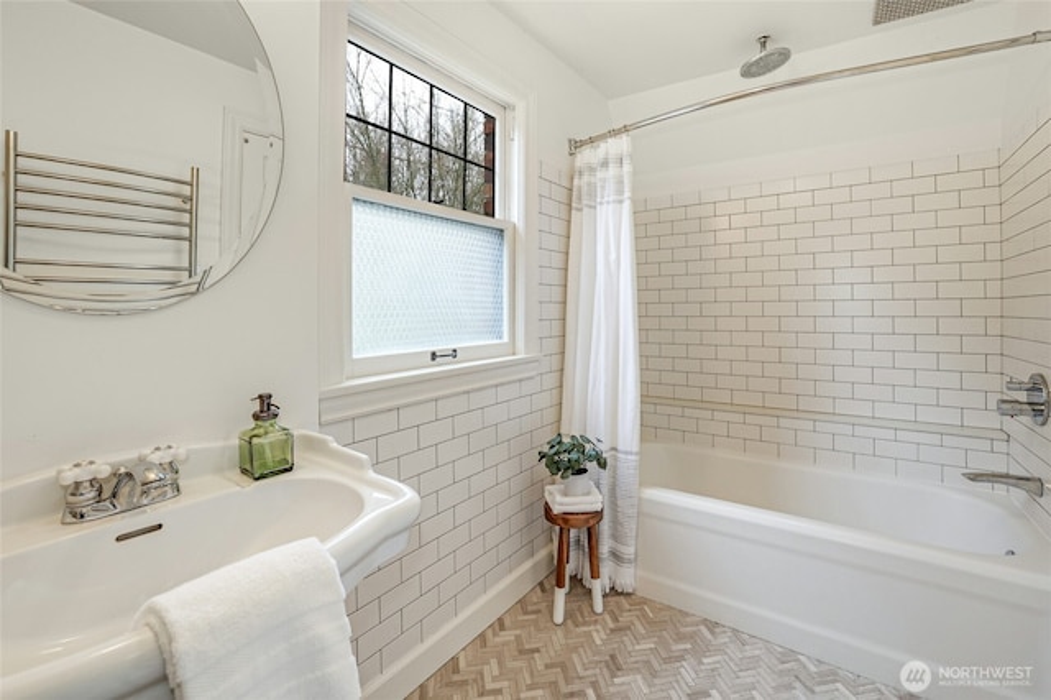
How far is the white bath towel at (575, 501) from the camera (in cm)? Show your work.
Opposite edges: (545, 499), (603, 498)
True size ≈ 24.4 cm
Size in pixels = sqrt((603 - 545)^2 + (499 - 498)^2) = 58 px
Focal length ≈ 470 px
Depth = focal length * true size / size in pixels = 470 * 24.4 / 58 = 197.7 cm
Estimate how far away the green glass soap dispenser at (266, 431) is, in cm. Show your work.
Opposite edges: (265, 393), (265, 478)
True size ≈ 19.6 cm
Size in pixels = 478 - 393 = 85 px
Depth = focal length * true size / size in pixels = 470 * 19.6 / 85 = 108.4 cm
